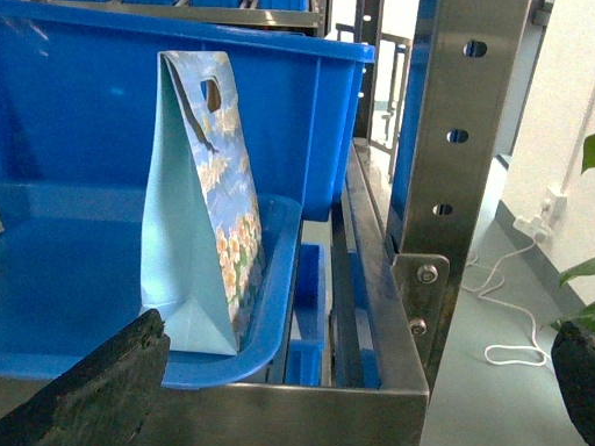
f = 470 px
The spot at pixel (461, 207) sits 29.4 cm from the camera.
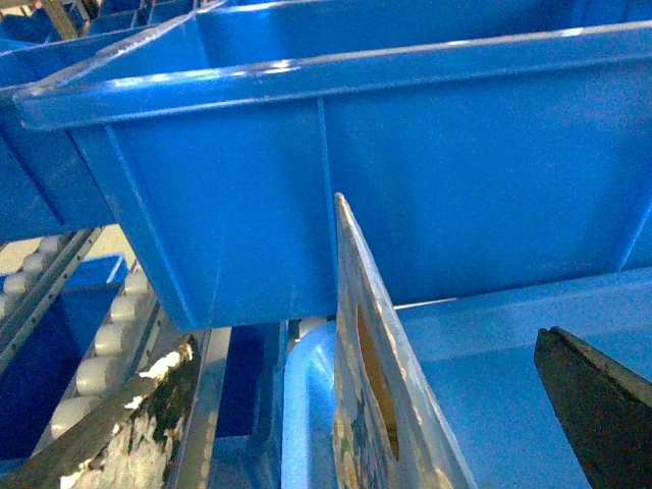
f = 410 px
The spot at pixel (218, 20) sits 49.0 cm from the camera.
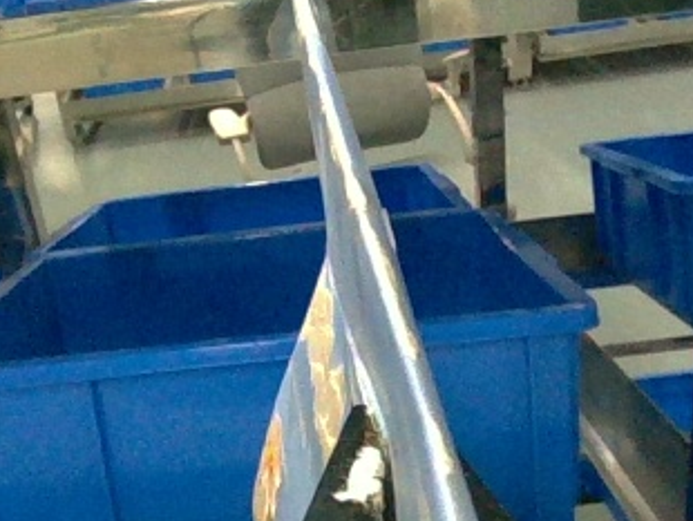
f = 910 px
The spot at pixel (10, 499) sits 61.0 cm from the camera.
